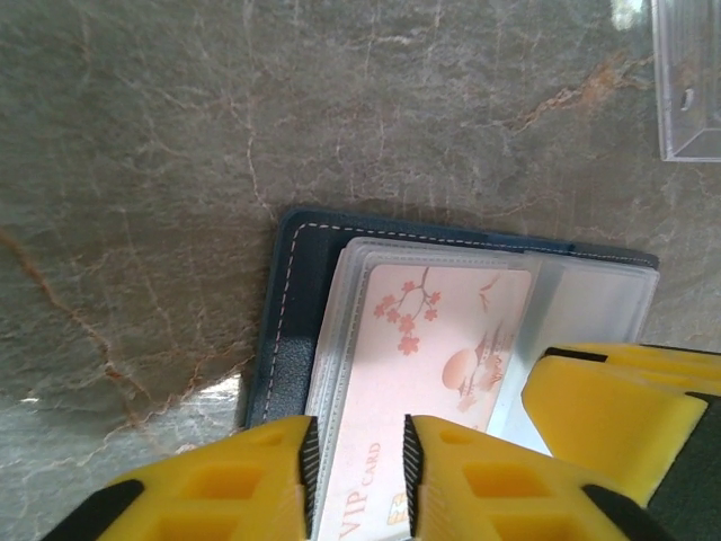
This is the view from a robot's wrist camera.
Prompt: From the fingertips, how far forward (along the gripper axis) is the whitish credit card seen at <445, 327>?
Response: Approximately 0.032 m.

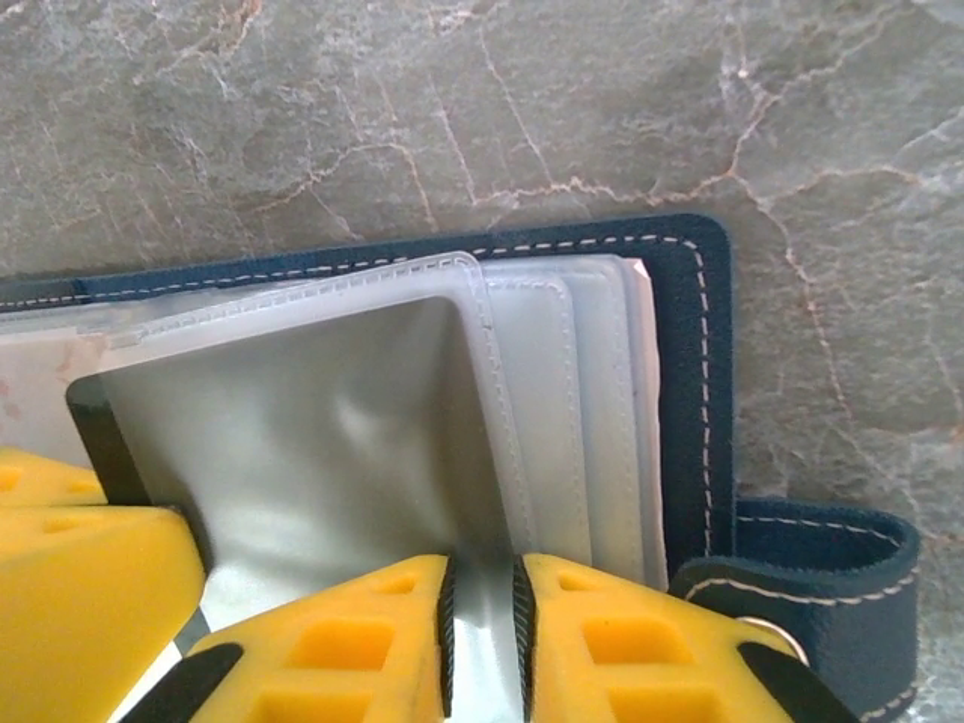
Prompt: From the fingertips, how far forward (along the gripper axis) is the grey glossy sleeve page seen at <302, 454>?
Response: Approximately 0.009 m.

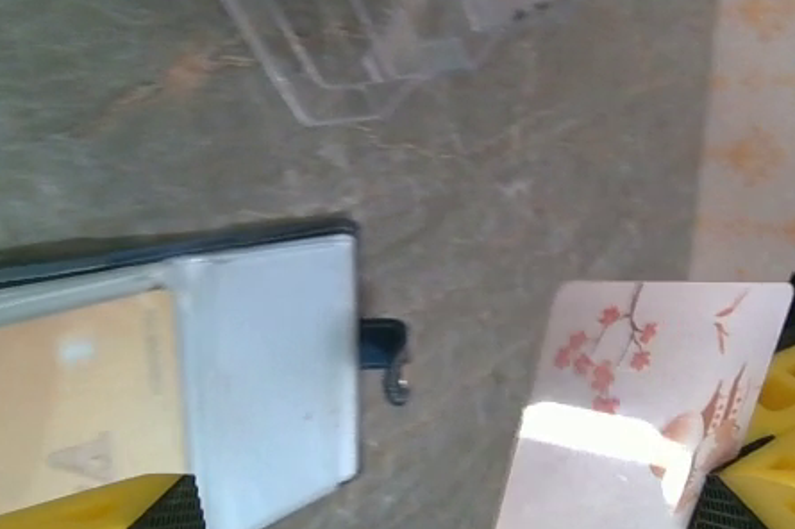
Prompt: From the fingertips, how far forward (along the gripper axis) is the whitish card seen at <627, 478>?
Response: Approximately 0.018 m.

